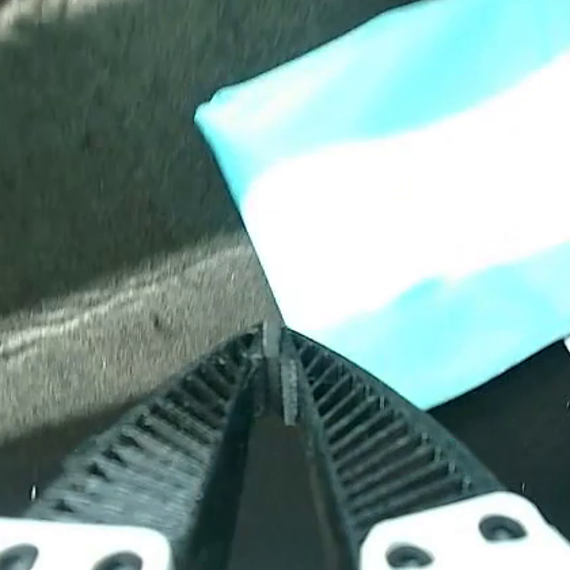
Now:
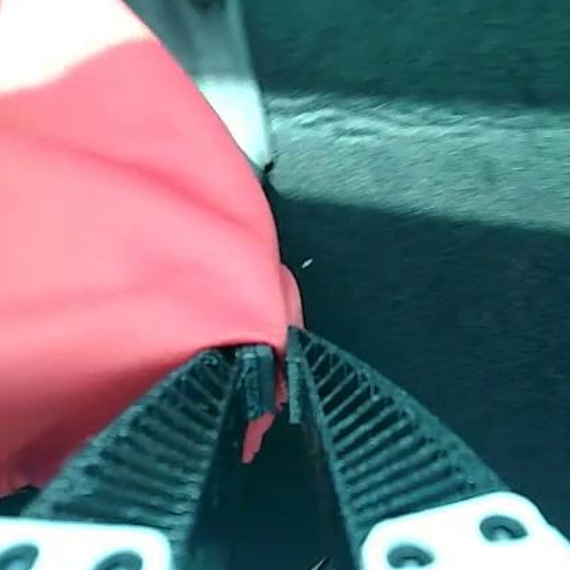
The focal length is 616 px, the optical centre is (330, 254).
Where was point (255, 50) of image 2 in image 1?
out of view
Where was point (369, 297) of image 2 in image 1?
hidden
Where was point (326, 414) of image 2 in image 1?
on the gripper
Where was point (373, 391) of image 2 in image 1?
on the gripper
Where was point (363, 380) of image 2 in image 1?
on the gripper
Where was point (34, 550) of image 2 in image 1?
on the gripper
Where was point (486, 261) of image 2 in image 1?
hidden
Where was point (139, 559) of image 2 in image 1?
on the gripper
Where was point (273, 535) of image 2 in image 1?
out of view
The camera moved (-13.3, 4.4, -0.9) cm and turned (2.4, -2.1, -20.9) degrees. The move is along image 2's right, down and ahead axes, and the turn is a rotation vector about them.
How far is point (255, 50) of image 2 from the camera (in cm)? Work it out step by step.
Same point in image 1: out of view, so can't triangulate
Depth ≈ 27.4 cm
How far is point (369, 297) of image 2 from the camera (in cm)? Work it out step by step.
Same point in image 1: hidden, so can't triangulate
Depth ≈ 28.6 cm
